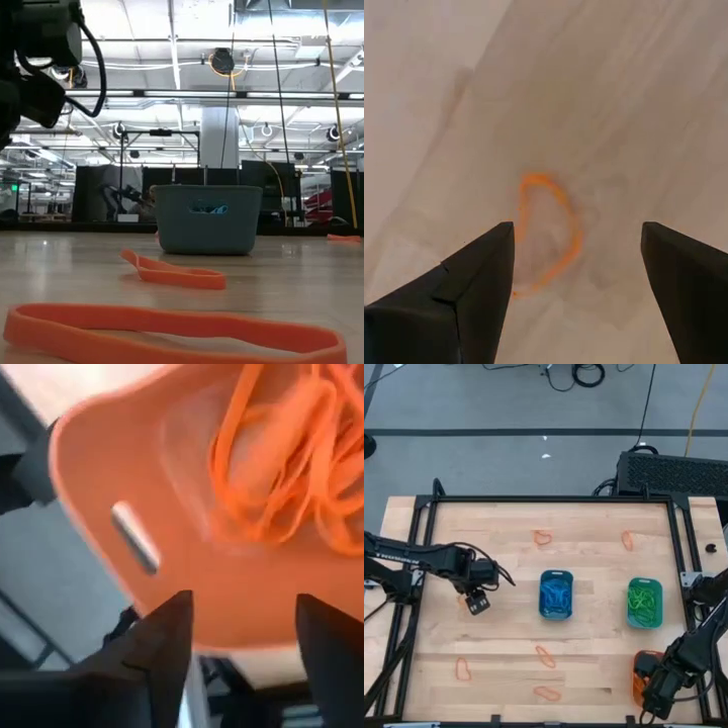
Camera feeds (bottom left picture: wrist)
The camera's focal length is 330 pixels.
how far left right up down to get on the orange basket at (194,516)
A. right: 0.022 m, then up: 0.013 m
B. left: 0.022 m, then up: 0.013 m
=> B
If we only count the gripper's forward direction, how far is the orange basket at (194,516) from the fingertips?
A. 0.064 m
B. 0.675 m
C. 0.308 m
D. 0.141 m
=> A
